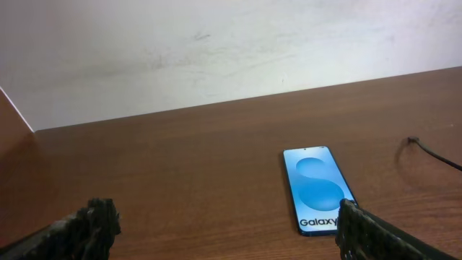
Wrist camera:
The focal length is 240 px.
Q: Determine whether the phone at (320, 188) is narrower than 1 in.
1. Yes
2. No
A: 2
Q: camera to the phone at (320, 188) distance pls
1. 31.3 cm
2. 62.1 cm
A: 1
